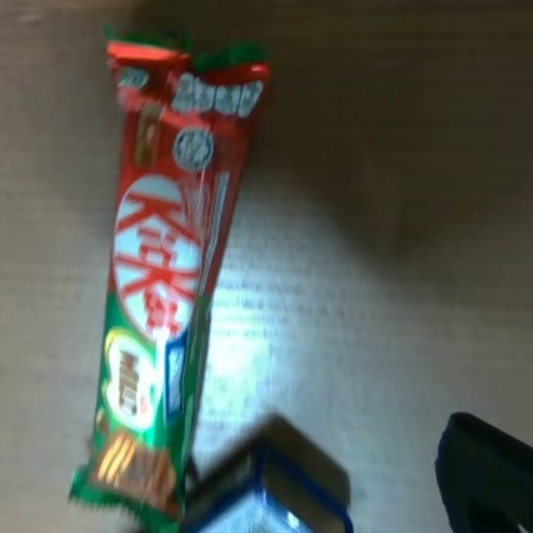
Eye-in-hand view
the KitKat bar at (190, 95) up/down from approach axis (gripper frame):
up 5.9 centimetres
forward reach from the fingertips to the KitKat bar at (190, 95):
4.2 centimetres
